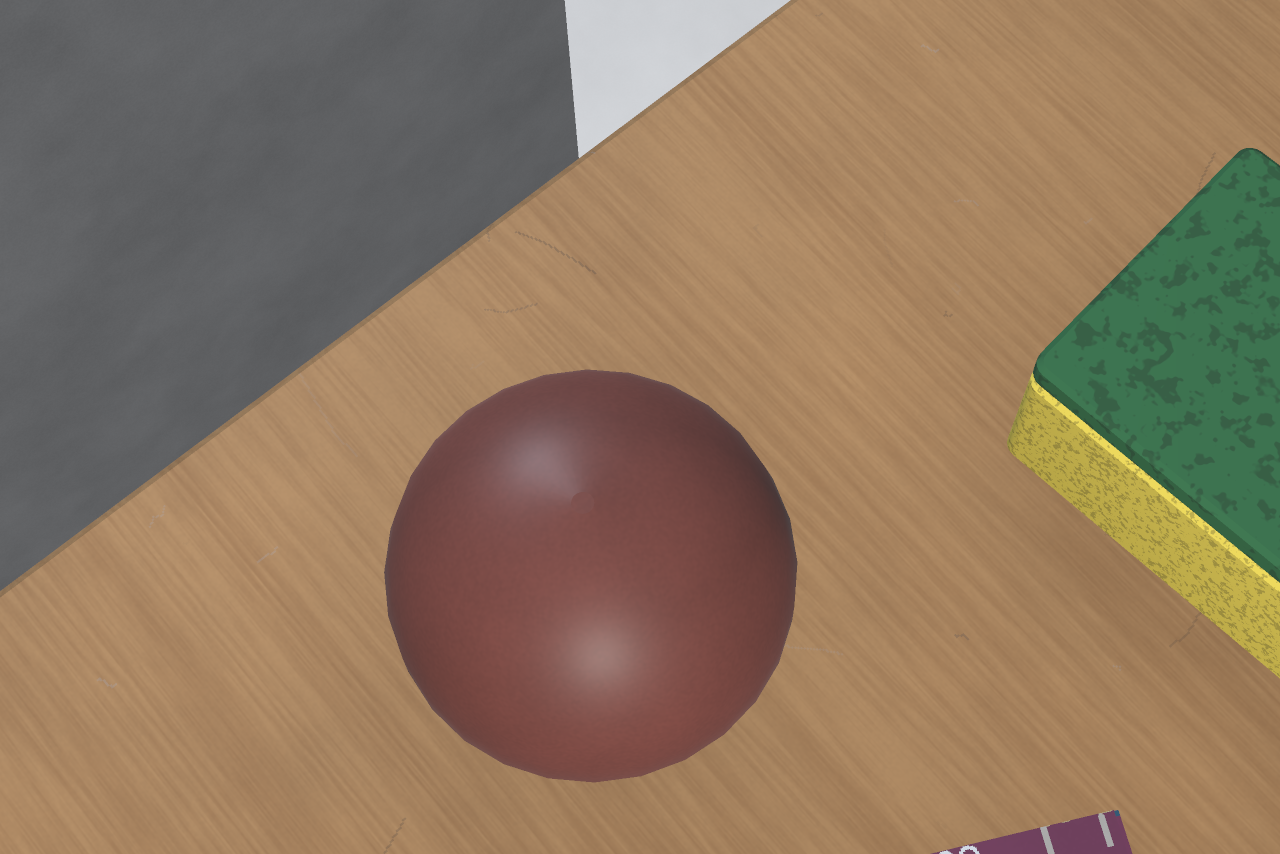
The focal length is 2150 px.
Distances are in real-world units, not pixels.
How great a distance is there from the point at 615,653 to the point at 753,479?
0.04m

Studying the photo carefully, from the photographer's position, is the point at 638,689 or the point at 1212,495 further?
the point at 1212,495

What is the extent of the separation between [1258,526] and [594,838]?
122mm

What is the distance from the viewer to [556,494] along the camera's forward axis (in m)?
0.32

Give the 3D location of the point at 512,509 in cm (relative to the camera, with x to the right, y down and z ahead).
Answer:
(-1.9, 1.2, 32.0)

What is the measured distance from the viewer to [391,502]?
0.39m

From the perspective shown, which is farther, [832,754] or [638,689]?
[832,754]

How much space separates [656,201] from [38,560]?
0.56 m

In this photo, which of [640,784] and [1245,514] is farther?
[640,784]

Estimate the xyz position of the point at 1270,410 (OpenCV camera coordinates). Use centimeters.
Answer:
(10.4, -0.3, 35.2)

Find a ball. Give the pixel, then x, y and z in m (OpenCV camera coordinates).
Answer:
(591, 576), at (-0.007, 0.022, 0.316)

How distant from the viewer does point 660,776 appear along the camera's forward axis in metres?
0.37

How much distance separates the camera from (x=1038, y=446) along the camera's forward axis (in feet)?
1.24

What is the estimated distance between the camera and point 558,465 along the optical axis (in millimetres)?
321

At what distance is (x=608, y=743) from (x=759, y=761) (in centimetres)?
5.2

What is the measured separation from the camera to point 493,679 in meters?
0.32

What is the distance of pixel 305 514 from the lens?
390 mm

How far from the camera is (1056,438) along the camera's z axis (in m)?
0.37
